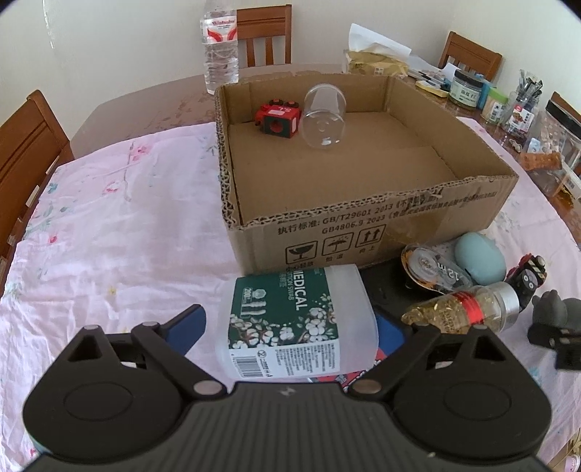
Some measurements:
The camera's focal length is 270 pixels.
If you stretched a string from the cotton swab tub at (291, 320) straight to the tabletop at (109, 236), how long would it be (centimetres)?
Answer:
My estimate is 20.3 cm.
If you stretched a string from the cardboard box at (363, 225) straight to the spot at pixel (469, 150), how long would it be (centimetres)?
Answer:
My estimate is 18.2 cm.
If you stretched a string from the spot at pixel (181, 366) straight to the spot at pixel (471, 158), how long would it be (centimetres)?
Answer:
My estimate is 30.1 cm.
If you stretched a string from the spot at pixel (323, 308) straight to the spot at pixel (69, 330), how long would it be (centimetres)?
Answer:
My estimate is 20.6 cm.
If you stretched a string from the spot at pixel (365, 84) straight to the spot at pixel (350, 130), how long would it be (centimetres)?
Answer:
My estimate is 8.4 cm.
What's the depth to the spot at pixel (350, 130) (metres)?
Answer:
0.319 m from the camera.
